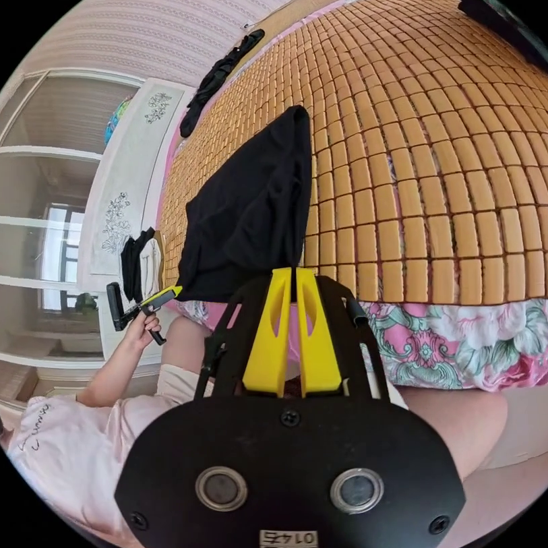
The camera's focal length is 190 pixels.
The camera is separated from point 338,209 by 191 millimeters.
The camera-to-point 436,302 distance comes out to 119 millimeters.
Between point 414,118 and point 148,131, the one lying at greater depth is point 148,131.
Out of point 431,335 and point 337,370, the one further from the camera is point 431,335.
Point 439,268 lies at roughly 118 millimeters from the camera.
